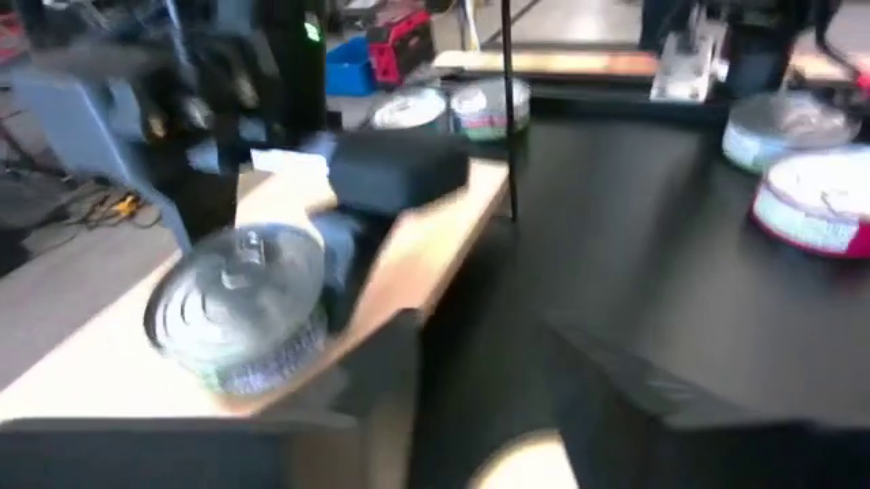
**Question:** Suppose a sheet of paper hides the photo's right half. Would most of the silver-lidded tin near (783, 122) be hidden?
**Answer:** yes

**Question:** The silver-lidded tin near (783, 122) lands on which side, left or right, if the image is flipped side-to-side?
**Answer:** left

